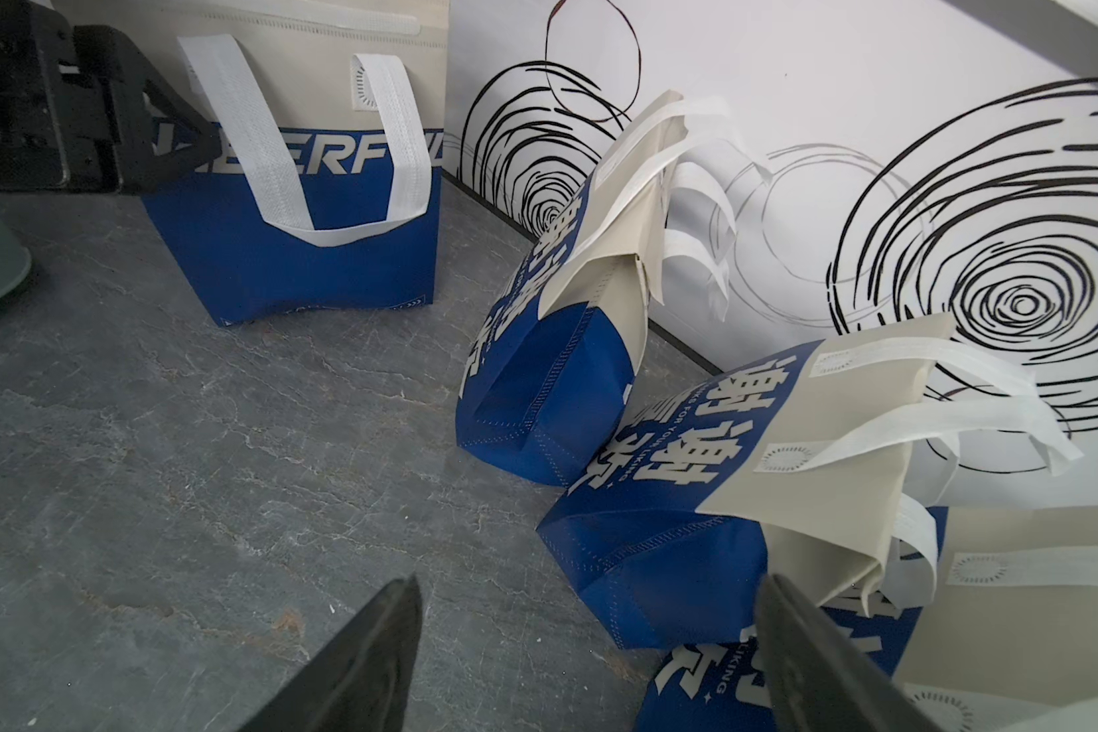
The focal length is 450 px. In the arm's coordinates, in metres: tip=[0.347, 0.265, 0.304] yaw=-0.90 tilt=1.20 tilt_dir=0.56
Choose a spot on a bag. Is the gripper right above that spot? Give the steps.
Bag: at (312, 56)
Spot straight below the gripper: (472, 709)
Offset right in the image ≈ -0.166 m
Offset up in the image ≈ 0.273 m
Image right, in the arm's axes = (cos(yaw), sin(yaw)) = (cos(-0.90), sin(-0.90)) = (0.622, -0.783)
Image up, in the arm's axes = (-sin(yaw), cos(yaw)) = (0.783, 0.622)
Move = offset right × image right + offset up × image up = -0.166 × (0.622, -0.783) + 0.273 × (0.783, 0.622) = (0.111, 0.300) m
Goal = tip + move = (0.347, 0.265) + (0.111, 0.300) = (0.458, 0.565) m
Distance to move = √(0.111² + 0.300²) = 0.320 m
Lined up (within 0.02 m)? 0.320 ≥ 0.02, so no
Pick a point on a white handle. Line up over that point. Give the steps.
White handle: at (215, 56)
Spot straight below the gripper: (472, 709)
Offset right in the image ≈ -0.201 m
Offset up in the image ≈ 0.240 m
Image right, in the arm's axes = (cos(yaw), sin(yaw)) = (cos(-0.90), sin(-0.90)) = (0.622, -0.783)
Image up, in the arm's axes = (-sin(yaw), cos(yaw)) = (0.783, 0.622)
Move = offset right × image right + offset up × image up = -0.201 × (0.622, -0.783) + 0.240 × (0.783, 0.622) = (0.063, 0.307) m
Goal = tip + move = (0.347, 0.265) + (0.063, 0.307) = (0.410, 0.572) m
Distance to move = √(0.063² + 0.307²) = 0.313 m
Lined up before moving (within 0.02 m)? 0.313 ≥ 0.02, so no
